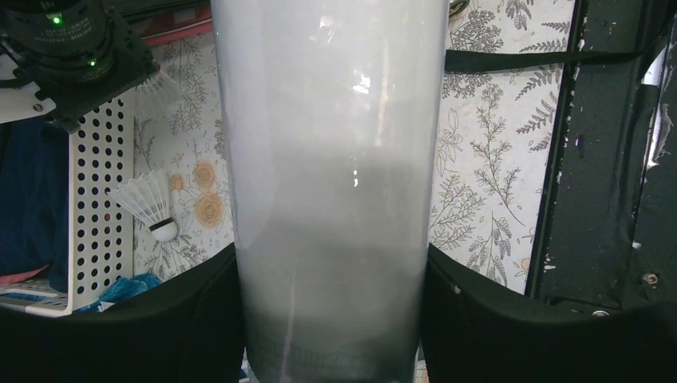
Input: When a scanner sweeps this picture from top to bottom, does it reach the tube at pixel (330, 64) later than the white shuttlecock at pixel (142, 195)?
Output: no
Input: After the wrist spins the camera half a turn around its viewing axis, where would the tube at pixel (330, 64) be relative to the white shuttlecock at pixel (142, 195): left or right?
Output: left
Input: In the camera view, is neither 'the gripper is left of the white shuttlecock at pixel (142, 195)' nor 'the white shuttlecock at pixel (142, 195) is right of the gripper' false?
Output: no
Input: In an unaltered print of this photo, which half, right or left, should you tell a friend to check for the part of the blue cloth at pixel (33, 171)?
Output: left
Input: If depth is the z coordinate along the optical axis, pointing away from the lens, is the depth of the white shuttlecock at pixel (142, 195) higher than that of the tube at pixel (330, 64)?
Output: yes
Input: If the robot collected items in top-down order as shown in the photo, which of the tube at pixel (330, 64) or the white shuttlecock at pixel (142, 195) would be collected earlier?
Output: the tube
